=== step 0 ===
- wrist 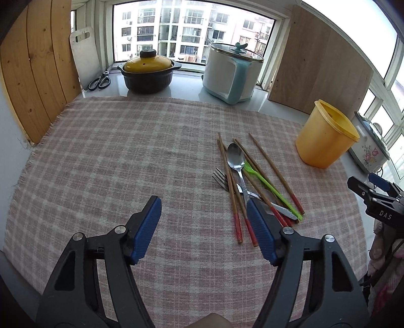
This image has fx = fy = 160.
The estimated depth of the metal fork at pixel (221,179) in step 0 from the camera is 269 mm.
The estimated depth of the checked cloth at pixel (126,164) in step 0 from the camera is 257 mm.
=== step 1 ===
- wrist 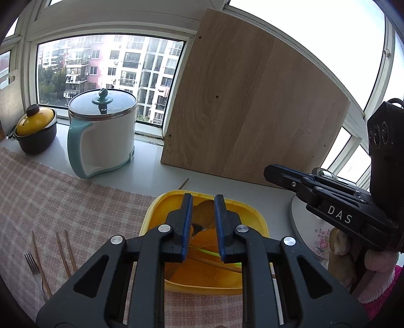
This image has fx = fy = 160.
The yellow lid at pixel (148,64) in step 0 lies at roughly 344 mm from the camera.
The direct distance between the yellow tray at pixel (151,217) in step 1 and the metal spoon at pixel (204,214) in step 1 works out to 73 mm.
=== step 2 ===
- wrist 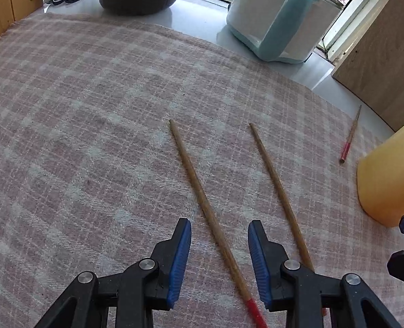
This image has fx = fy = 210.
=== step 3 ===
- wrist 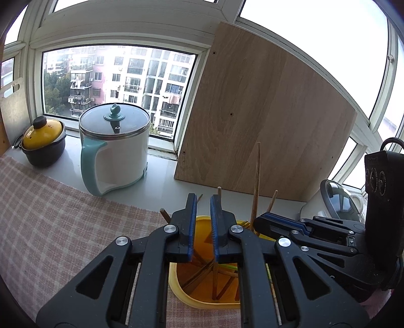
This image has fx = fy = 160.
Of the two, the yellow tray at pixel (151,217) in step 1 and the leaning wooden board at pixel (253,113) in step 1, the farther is the leaning wooden board.
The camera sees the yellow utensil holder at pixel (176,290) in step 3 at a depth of 107 mm.
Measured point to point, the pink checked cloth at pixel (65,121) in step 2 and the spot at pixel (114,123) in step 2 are 53 mm apart.
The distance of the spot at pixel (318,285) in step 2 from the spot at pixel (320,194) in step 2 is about 172 mm.
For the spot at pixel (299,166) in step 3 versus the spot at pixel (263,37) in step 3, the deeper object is the spot at pixel (299,166) in step 3.
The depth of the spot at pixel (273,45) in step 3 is 259 mm.
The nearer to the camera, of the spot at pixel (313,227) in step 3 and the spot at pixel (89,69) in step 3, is the spot at pixel (313,227) in step 3.
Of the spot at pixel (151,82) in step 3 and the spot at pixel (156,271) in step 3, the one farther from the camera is the spot at pixel (151,82) in step 3.
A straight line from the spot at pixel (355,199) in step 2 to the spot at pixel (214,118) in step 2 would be 210 mm long.
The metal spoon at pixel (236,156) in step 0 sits 285 mm from the camera.
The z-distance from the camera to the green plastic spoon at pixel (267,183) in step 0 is 269 mm.
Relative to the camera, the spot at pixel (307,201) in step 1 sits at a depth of 97 mm.
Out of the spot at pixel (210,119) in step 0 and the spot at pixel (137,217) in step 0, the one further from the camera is the spot at pixel (210,119) in step 0.
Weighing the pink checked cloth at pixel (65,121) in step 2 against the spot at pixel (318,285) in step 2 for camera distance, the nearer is the spot at pixel (318,285) in step 2.
